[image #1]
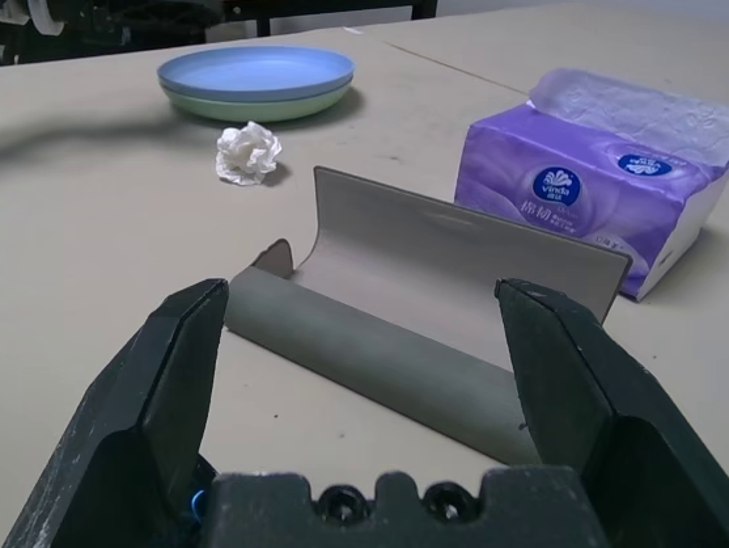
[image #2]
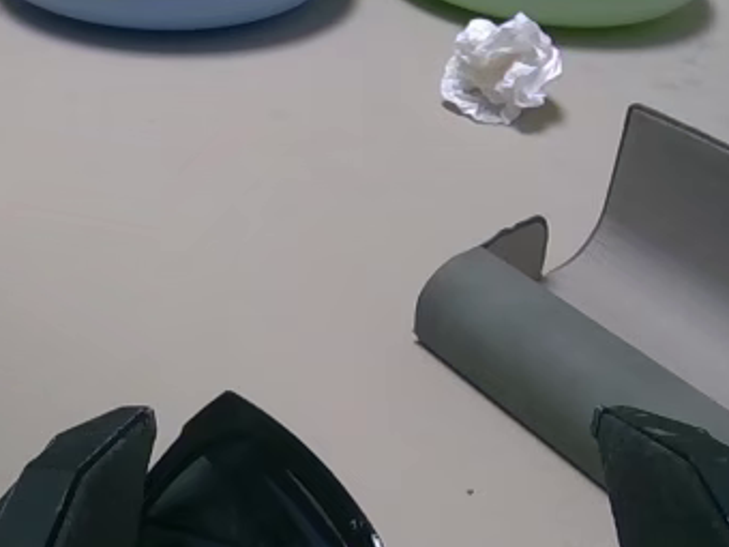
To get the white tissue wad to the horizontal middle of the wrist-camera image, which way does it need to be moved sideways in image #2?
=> left
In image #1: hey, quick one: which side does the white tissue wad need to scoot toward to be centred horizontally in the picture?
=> right
